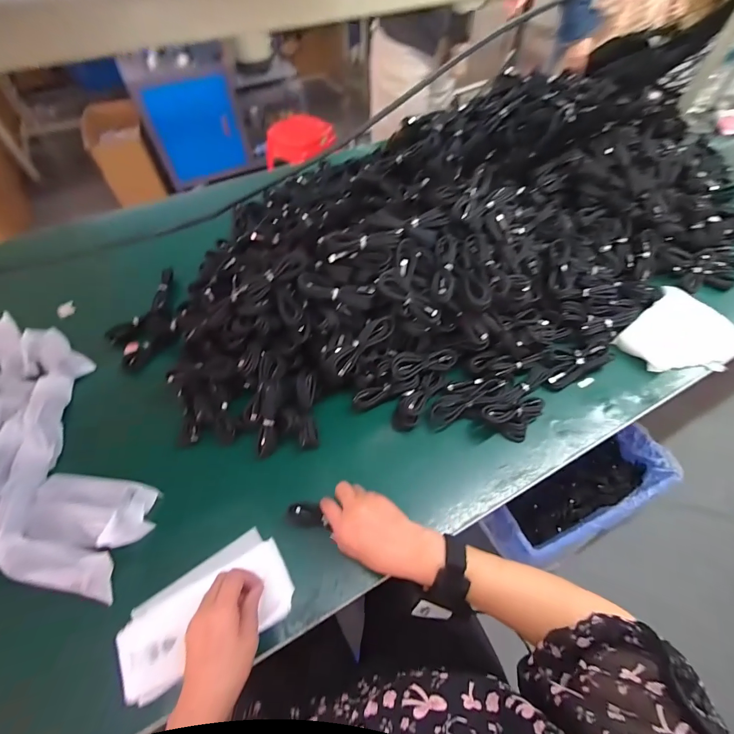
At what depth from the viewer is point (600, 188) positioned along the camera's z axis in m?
0.695

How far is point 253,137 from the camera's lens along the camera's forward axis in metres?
2.108

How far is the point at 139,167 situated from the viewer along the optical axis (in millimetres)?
1970

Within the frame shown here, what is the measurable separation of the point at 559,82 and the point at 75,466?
4.029 ft

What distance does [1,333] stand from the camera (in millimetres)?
633

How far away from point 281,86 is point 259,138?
12.34 inches

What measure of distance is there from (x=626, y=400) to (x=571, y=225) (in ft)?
1.178

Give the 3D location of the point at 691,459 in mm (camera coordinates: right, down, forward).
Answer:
(1376, 391, 1522)

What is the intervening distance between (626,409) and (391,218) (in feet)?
1.558

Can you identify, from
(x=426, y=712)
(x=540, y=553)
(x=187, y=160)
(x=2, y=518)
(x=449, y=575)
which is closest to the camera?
(x=426, y=712)

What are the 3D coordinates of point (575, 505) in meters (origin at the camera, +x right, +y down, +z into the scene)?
(0.586, 0.388, 1.009)

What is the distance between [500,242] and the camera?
57.1 centimetres

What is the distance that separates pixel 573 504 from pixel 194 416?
1.010m

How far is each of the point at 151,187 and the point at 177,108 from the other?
0.455 metres

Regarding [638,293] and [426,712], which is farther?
[638,293]

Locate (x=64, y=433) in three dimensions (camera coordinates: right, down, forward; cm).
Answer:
(-46.2, 10.1, 54.8)

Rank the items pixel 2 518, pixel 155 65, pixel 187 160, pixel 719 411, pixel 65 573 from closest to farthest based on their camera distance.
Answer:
1. pixel 65 573
2. pixel 2 518
3. pixel 719 411
4. pixel 155 65
5. pixel 187 160

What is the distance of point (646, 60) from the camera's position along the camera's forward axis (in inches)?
41.53

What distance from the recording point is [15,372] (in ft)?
1.972

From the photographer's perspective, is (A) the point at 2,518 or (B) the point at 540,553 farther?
(B) the point at 540,553

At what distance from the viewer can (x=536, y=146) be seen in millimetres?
778

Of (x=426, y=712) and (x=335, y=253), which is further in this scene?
(x=335, y=253)

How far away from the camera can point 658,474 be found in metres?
1.034
